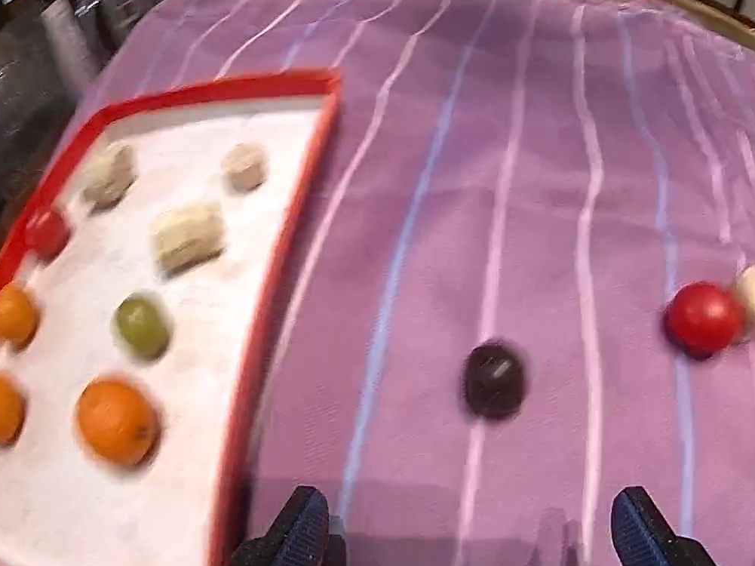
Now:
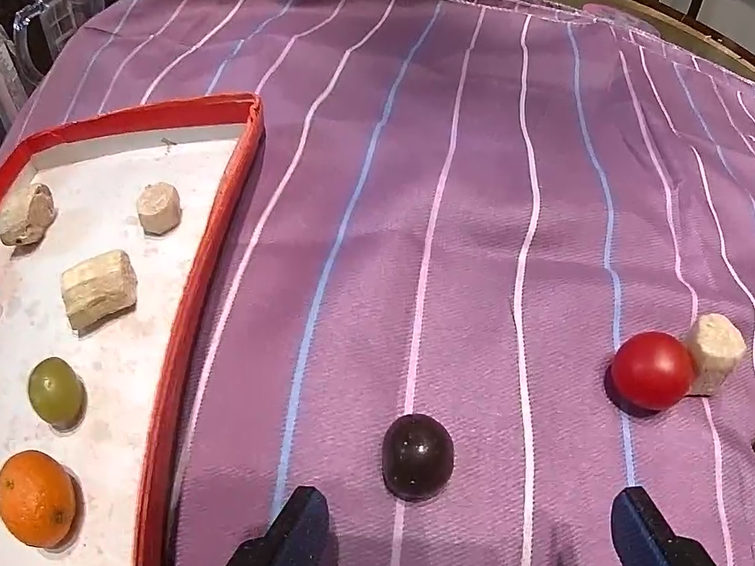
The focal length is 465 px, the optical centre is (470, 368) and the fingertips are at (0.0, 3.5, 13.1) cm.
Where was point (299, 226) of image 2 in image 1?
[380, 184]
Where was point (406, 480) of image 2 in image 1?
[487, 397]
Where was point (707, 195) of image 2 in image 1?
[751, 171]
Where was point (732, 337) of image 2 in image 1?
out of view
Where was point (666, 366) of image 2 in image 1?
[717, 313]
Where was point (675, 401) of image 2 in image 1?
[725, 345]
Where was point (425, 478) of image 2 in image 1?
[505, 394]
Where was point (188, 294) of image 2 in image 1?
[280, 239]
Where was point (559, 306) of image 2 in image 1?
[619, 258]
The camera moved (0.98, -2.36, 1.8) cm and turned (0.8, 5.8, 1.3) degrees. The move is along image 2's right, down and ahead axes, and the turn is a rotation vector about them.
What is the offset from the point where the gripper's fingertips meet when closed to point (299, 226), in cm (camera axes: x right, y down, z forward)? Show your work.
Match in image 1: (380, 184)
Lens distortion: too large to triangulate
Depth by eye ~ 20.0 cm
Right of the camera ~ -8.0 cm
Down from the camera ~ -6.7 cm
Offset = (right, down, depth) - fingertips = (-8.0, -6.7, 20.0) - (0.0, 3.5, 13.1) = (-8.0, -10.2, 6.9) cm
Between the fingers? no
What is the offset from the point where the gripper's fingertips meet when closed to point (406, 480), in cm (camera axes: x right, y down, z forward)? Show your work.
Match in image 1: (487, 397)
Lens distortion: small
With the camera's turn undone = (487, 397) rotated by (-0.8, -5.8, -1.3) degrees = (441, 404)
Disparity in y = 404 - 480 = -76 px
Pixels from centre = 404 - 368 = 36 px
Depth = (focal length * move down - pixels from centre * move ahead) / disparity = (465 * (-2.36) - 36 * 1.8) / (-76) = (-1097.4 - 64.8) / (-76) = -1162.2 / (-76) = 15.3 cm
Right of the camera = (x - centre x) * depth / focal length = (406 - 470) * 15.3 / 465 = -2.1 cm
Down from the camera = (y - centre y) * depth / focal length = (480 - 368) * 15.3 / 465 = 3.7 cm
Offset = (right, down, depth) - fingertips = (-2.1, 3.7, 15.3) - (0.0, 3.5, 13.1) = (-2.1, 0.2, 2.2) cm
Between the fingers? no
